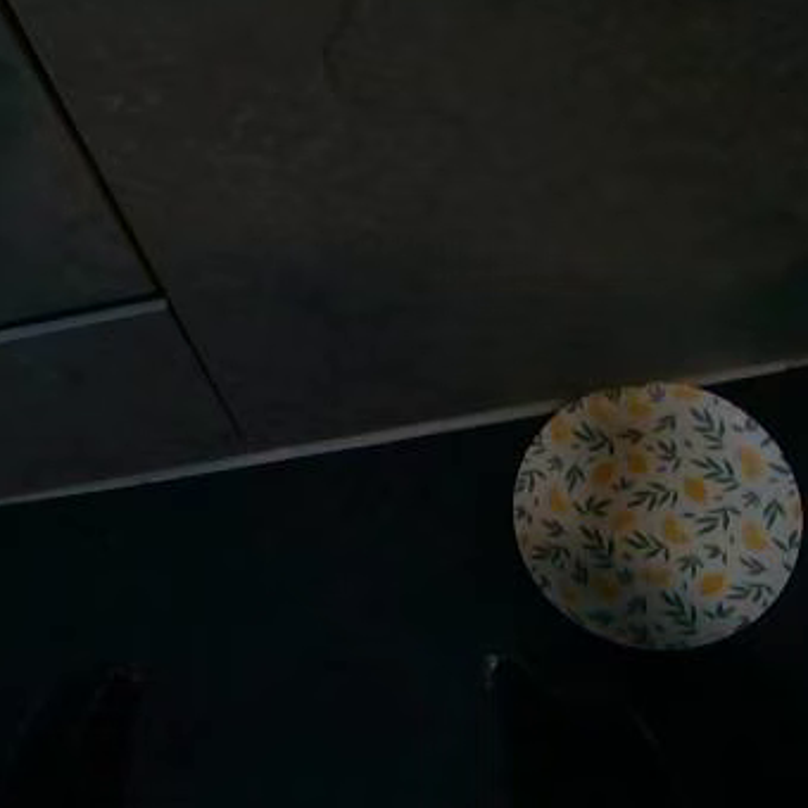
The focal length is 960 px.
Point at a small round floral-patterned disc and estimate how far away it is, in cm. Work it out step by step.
Pixel: (657, 505)
Endpoints: (514, 515), (802, 515)
Apparent size = 802 − 514 = 288 px
Actual size ≈ 19.2 cm
Distance = focal length × actual size / apparent size = 960 × 19.2 / 288 = 64.0 cm
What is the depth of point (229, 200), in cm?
32.8
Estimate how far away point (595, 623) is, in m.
0.67
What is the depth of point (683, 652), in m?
0.66
